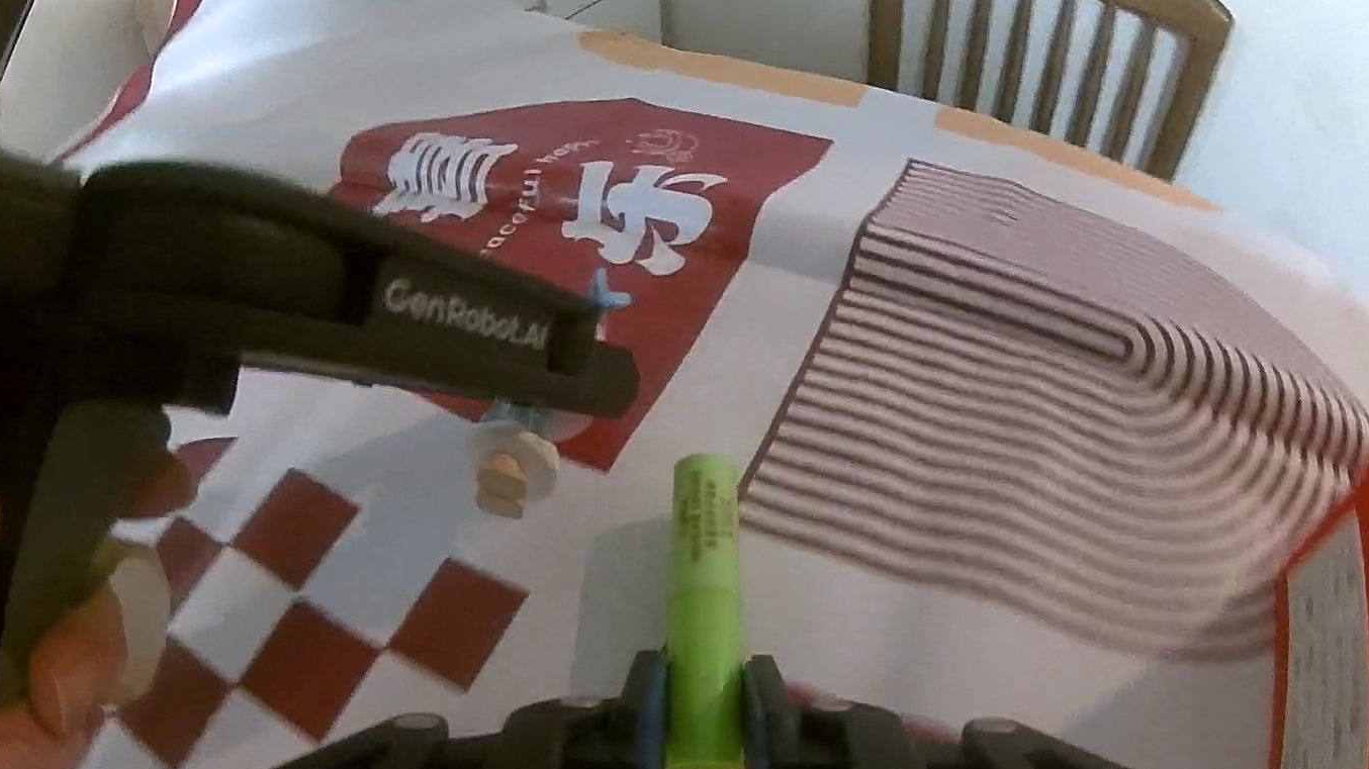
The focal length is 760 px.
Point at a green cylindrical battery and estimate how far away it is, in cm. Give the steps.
Pixel: (704, 605)
Endpoints: (666, 618), (740, 618)
Apparent size = 740 - 666 = 74 px
Actual size ~ 1.4 cm
Distance from the camera = focal length * actual size / apparent size = 760 * 1.4 / 74 = 14.4 cm
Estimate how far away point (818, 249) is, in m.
0.262
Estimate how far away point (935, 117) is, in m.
0.348
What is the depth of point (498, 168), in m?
0.297
